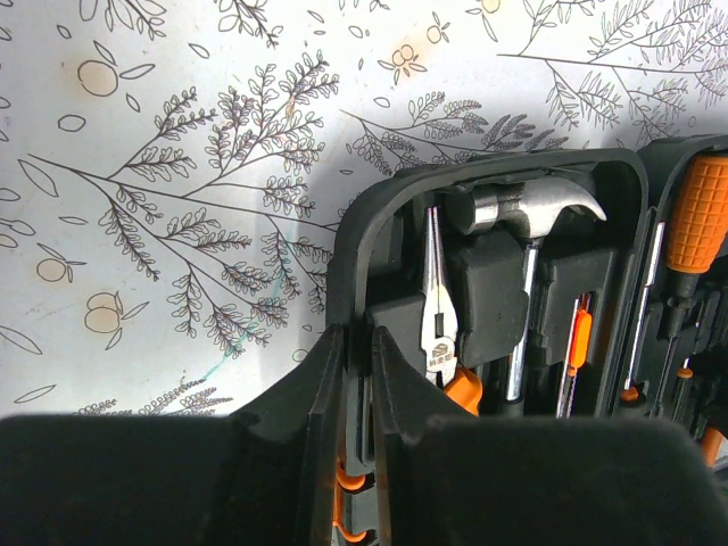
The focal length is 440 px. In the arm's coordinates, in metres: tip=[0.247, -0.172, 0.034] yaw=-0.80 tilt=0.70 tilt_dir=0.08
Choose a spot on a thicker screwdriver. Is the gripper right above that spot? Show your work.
Thicker screwdriver: pixel (698, 226)
Spot straight below the gripper: (355, 333)
Offset right in the image: about 0.198 m
Offset up in the image: about 0.016 m
Image right, in the arm's axes = (cos(yaw), sin(yaw)) = (cos(-0.80), sin(-0.80)) = (0.697, -0.717)
Image up, in the arm's axes = (-sin(yaw), cos(yaw)) = (0.717, 0.697)
Move = offset right * image right + offset up * image up = 0.198 * (0.697, -0.717) + 0.016 * (0.717, 0.697) = (0.149, -0.131) m
Target = tip + move = (0.247, -0.172) + (0.149, -0.131) = (0.396, -0.303) m
Length of the move = sqrt(0.149^2 + (-0.131)^2) = 0.198 m
Lined up (within 0.02 m)? 0.198 >= 0.02, so no
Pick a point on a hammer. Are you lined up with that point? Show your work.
Hammer: pixel (529, 205)
Spot straight below the gripper: (355, 333)
Offset right in the image: about 0.072 m
Offset up in the image: about 0.037 m
Image right, in the arm's axes = (cos(yaw), sin(yaw)) = (cos(-0.80), sin(-0.80)) = (0.697, -0.717)
Image up, in the arm's axes = (-sin(yaw), cos(yaw)) = (0.717, 0.697)
Move = offset right * image right + offset up * image up = 0.072 * (0.697, -0.717) + 0.037 * (0.717, 0.697) = (0.077, -0.026) m
Target = tip + move = (0.247, -0.172) + (0.077, -0.026) = (0.324, -0.198) m
Length of the move = sqrt(0.077^2 + (-0.026)^2) = 0.081 m
Lined up (within 0.02 m)? 0.081 >= 0.02, so no
